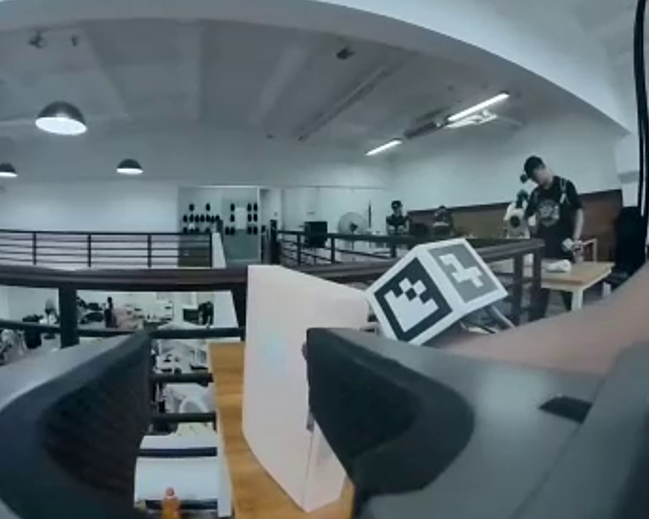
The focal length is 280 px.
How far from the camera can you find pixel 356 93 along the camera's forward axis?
4525 mm

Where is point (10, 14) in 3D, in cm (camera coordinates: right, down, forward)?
(-126.5, -101.8, 42.1)

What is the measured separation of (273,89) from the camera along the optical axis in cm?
427.1

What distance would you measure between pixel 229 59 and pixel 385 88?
2625 mm

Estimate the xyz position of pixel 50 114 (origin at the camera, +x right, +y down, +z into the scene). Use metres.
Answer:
(-2.331, -1.200, 1.496)

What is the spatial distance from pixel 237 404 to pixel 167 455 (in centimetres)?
83.6

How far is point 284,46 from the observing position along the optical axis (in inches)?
122.24

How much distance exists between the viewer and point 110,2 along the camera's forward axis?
639 millimetres

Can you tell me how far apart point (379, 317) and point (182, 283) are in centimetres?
84.5

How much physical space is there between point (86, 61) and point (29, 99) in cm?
170.0

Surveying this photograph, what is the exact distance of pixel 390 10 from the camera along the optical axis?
113.4 cm

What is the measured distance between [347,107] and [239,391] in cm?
531.5

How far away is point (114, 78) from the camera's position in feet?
9.474

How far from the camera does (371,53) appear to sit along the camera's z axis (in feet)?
11.352

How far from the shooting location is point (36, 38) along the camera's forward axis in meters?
1.149

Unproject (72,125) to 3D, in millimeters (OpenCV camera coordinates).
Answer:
(-2289, -1187, 1759)

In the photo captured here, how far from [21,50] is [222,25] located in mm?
2642

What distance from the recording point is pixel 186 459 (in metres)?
1.058
